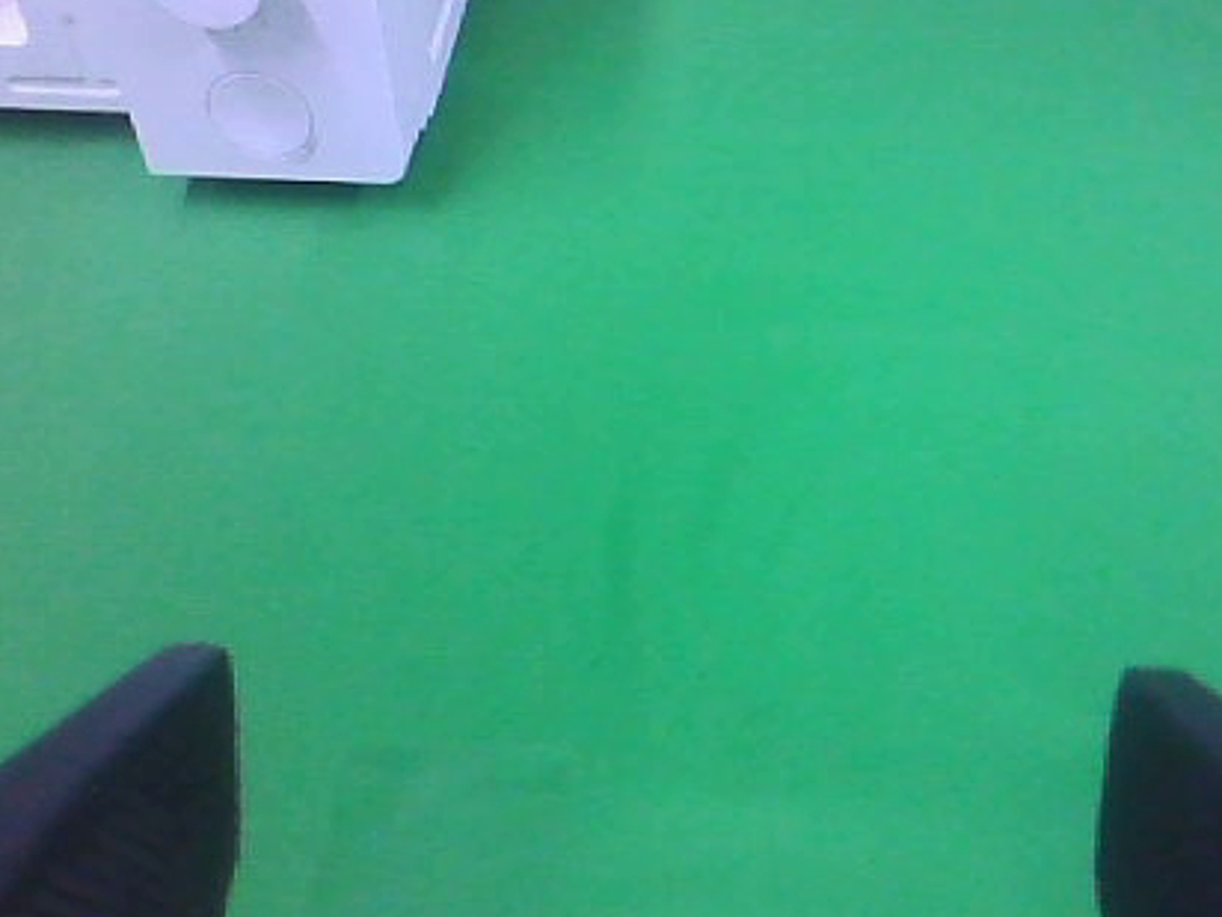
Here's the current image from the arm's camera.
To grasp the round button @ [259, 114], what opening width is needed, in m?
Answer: 0.035
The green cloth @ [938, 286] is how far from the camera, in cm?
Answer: 51.0
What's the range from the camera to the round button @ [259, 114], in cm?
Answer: 49.8
